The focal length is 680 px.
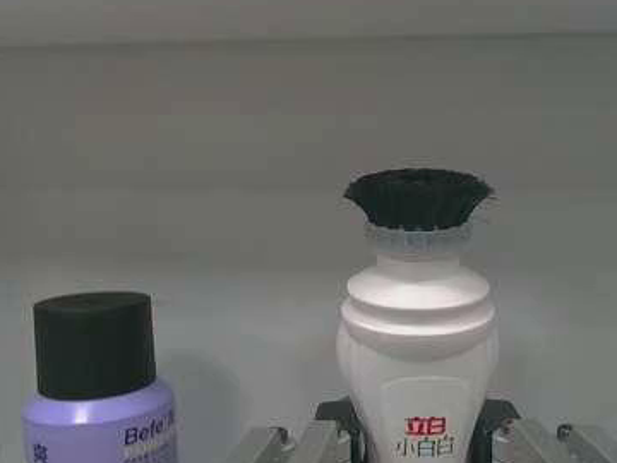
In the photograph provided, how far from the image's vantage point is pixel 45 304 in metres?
0.21

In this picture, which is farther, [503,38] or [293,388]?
[293,388]

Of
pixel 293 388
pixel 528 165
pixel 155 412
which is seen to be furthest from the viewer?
pixel 293 388

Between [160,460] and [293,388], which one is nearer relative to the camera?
[160,460]

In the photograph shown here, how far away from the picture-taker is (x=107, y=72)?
256 mm

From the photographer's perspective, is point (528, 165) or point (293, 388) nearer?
point (528, 165)

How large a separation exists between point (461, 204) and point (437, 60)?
8.3 cm

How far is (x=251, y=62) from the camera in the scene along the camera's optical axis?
245 millimetres

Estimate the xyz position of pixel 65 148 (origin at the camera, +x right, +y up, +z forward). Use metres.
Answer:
(-0.090, 0.031, 0.263)

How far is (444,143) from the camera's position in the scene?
235 millimetres

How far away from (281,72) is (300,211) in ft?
0.16

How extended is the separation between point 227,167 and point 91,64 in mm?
61

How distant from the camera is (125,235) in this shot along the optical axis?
0.26 metres

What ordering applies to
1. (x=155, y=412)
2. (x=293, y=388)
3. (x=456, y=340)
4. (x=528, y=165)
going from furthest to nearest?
(x=293, y=388)
(x=528, y=165)
(x=155, y=412)
(x=456, y=340)

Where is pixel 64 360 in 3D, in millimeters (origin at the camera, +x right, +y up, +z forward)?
(-71, -38, 202)

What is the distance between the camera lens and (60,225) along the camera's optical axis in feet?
0.88

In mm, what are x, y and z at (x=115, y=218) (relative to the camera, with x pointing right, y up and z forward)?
(-72, 5, 263)

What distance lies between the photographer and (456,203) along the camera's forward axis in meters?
0.17

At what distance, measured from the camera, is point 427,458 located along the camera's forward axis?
0.18 m

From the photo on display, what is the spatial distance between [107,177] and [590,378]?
19.3cm

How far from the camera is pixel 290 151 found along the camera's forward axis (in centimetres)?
24.7

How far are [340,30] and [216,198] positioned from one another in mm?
77

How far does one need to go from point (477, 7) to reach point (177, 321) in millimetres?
156
